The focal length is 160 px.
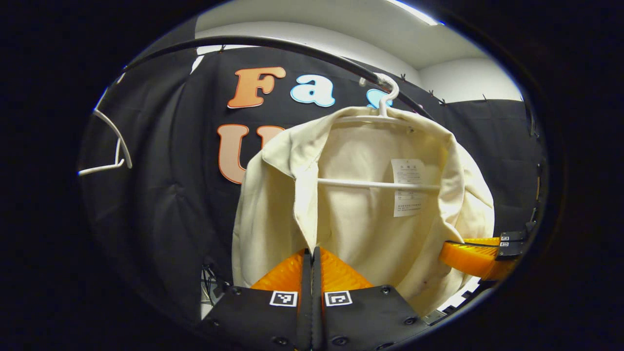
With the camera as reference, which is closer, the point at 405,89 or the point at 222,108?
the point at 222,108

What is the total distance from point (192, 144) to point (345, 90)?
85.0 cm

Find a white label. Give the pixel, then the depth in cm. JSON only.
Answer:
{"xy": [407, 172], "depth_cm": 18.2}

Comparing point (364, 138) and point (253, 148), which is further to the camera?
point (253, 148)

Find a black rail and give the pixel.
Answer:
(273, 45)

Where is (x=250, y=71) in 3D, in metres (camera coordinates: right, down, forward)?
(-0.327, -0.652, 0.605)

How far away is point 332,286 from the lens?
0.240 feet

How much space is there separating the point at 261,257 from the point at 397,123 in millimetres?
269

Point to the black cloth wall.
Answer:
[161,185]

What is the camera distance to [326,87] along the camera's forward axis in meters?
0.691

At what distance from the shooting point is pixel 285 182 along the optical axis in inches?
7.63

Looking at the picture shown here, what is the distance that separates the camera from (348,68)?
0.151 metres

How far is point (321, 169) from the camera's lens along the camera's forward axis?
20.0cm

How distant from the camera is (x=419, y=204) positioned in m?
0.176

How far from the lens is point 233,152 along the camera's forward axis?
0.635 metres

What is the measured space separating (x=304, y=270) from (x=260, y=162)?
162mm

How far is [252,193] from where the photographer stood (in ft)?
0.654

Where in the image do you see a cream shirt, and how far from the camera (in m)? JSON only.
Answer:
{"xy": [360, 204], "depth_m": 0.191}

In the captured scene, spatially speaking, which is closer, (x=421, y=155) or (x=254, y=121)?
(x=421, y=155)

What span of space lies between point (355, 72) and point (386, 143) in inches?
4.71

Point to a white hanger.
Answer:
(382, 105)

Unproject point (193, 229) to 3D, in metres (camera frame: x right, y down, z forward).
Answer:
(-0.604, 0.300, 0.586)
